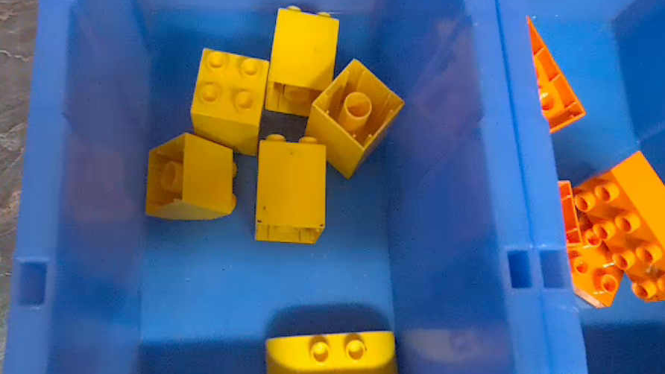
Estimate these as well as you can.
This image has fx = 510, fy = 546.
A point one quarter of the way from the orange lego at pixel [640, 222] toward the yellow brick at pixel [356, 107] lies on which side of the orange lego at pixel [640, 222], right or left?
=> Left
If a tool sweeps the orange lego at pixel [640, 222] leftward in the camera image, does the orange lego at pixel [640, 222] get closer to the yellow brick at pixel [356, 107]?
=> Yes
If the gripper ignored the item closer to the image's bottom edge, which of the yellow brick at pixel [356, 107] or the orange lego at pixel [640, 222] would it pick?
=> The yellow brick
